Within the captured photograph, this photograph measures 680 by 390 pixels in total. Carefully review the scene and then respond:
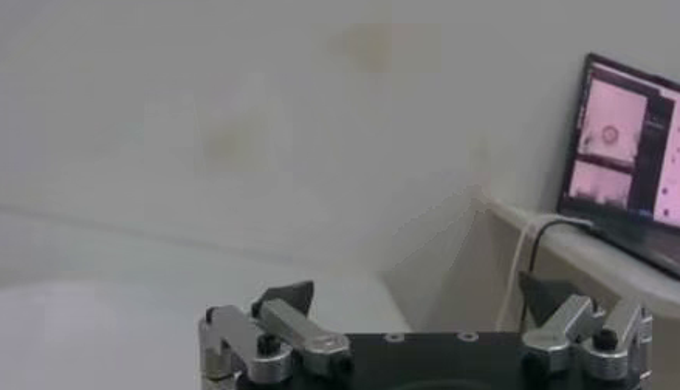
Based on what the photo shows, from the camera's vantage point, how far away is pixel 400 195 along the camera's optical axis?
760mm

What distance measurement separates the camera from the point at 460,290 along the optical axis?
2.663 feet

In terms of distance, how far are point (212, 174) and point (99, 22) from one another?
228 millimetres

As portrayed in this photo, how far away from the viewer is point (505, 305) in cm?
81.6

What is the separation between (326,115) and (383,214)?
0.17 meters

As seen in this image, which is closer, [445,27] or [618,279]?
[618,279]

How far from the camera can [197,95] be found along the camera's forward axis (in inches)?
26.76

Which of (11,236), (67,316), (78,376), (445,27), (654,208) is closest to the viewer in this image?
(78,376)

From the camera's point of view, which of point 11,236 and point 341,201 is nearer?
point 11,236

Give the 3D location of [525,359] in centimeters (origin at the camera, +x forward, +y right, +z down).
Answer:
(15.0, 5.6, 4.9)

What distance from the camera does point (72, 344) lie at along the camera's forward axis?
431 millimetres

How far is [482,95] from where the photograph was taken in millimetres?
751

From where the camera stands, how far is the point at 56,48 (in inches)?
25.33

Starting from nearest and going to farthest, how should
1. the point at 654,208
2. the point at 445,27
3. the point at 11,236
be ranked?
the point at 11,236 → the point at 445,27 → the point at 654,208

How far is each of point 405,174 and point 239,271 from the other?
271 mm

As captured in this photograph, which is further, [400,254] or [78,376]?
[400,254]

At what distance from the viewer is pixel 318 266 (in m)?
0.76

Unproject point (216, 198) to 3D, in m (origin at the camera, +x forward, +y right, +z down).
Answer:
(0.713, -0.165, 0.004)

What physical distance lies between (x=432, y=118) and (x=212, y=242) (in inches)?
14.07

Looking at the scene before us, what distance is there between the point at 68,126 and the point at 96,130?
31 millimetres

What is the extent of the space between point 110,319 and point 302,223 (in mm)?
317

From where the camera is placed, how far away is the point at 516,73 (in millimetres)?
753

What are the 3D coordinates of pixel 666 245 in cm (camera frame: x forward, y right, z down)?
(66.4, 45.3, 7.1)
